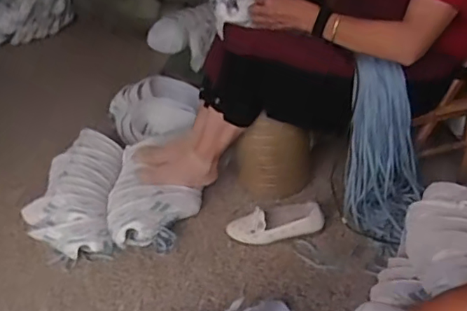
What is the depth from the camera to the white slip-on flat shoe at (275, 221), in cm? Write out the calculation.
Edge pixels: (225, 229), (324, 219)
Physical size parallel to the image plane ~ 25.7 cm
Apparent size = sqrt((324 - 225)**2 + (229 - 219)**2) = 100 px
Focal length ~ 510 px
Distance = focal length * physical size / apparent size = 510 * 25.7 / 100 = 131.1 cm
